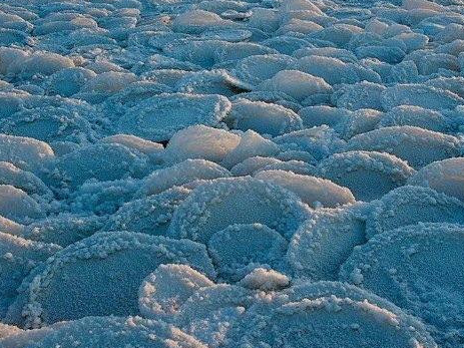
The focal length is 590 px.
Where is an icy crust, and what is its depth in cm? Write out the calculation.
Pixel: (99, 276)
Edges: (7, 314), (199, 244)
Size in pixels = √((199 - 7)² + (314 - 244)²) = 204 px
True size ≈ 71.8 cm
Depth = focal length · true size / size in pixels = 590 · 71.8 / 204 = 207.7 cm
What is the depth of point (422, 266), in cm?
206.8
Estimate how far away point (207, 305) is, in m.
1.885
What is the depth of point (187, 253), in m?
2.161
